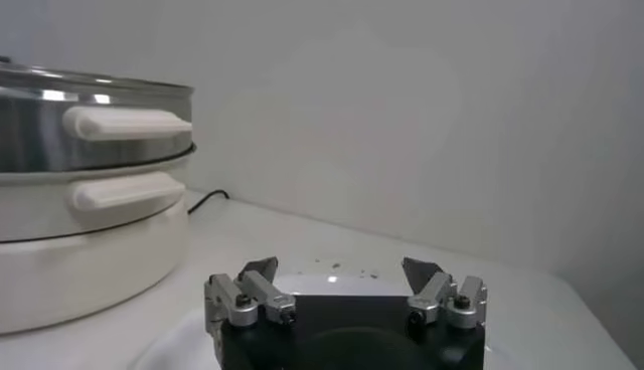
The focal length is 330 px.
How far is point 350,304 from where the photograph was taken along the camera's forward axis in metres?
0.159

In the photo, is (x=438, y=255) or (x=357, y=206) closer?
(x=438, y=255)

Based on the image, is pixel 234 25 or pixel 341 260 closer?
pixel 341 260

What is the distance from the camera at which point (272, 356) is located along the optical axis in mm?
122

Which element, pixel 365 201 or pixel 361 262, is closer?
pixel 361 262

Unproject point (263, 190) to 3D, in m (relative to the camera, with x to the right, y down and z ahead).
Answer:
(-0.126, 0.008, 0.663)

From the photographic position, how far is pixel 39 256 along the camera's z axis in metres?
0.266

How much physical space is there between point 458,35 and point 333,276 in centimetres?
39.9

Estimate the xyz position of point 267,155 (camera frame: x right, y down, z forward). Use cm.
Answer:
(-11.4, -6.1, 64.2)

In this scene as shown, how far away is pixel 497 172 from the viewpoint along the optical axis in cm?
51.8

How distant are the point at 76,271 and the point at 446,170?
49.9 cm

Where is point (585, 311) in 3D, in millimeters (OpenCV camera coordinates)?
(342, 164, 430)

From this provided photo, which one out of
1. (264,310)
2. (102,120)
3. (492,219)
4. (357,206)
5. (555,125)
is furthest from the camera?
(357,206)

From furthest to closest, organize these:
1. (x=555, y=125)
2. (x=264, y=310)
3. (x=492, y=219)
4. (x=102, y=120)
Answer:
(x=492, y=219), (x=555, y=125), (x=102, y=120), (x=264, y=310)

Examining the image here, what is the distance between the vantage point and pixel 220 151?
67.4 cm

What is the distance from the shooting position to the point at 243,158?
661mm

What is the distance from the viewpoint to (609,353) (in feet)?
1.159

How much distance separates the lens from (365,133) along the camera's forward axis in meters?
0.570

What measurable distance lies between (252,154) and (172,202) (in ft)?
0.963

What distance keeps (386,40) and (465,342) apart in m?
0.495

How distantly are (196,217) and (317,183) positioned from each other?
0.735 ft

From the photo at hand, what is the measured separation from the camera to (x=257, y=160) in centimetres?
65.1

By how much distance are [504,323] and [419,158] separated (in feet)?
0.892
